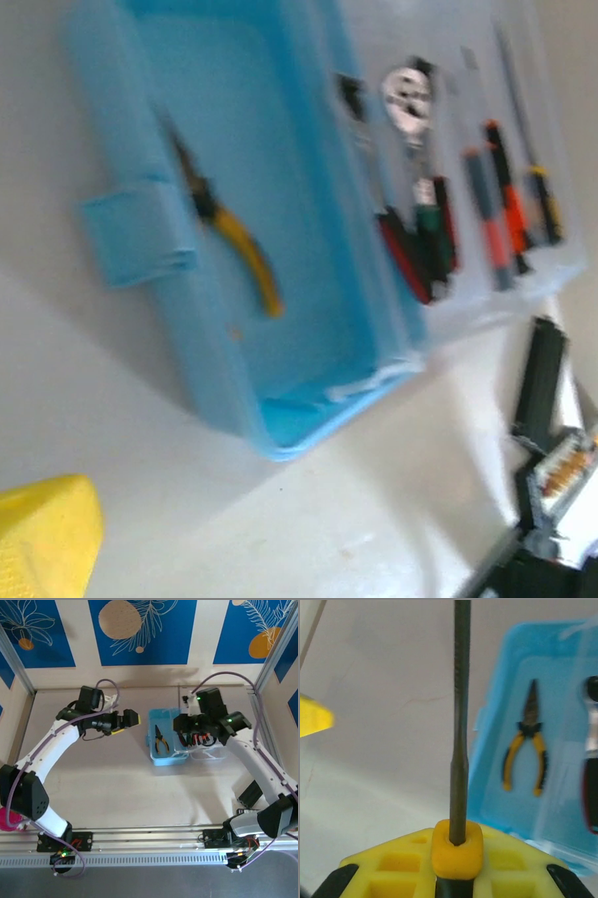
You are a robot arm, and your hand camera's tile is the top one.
### pointing line of jaws within 3 centimetres of the ratchet wrench located at <407, 95>
a) No
b) Yes
a

